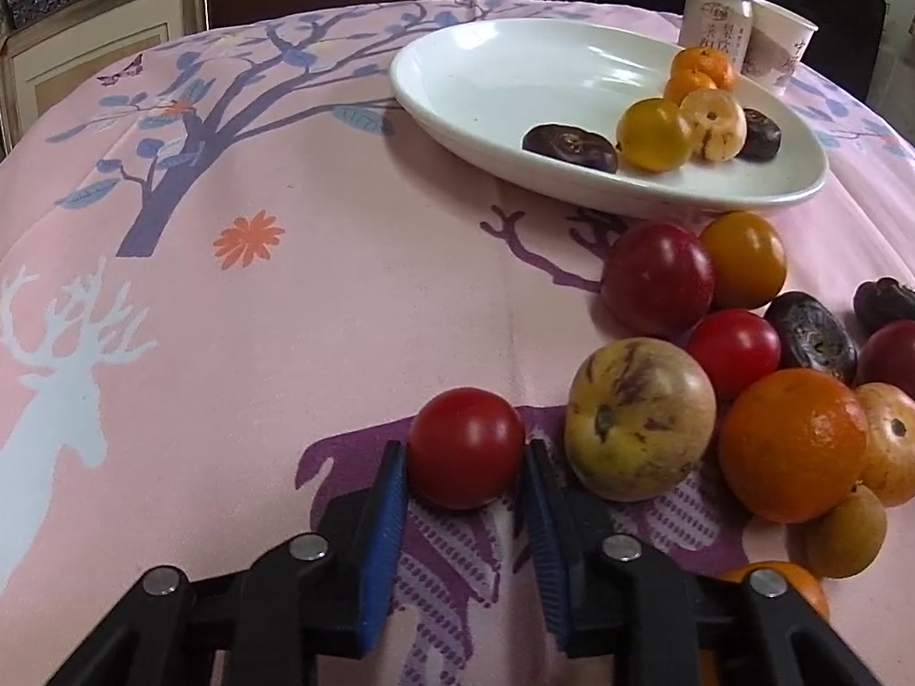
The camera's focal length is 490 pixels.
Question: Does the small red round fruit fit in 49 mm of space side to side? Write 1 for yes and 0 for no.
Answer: 1

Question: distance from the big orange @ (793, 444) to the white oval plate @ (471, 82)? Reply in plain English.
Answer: A straight line from the big orange to the white oval plate would be 270 mm long.

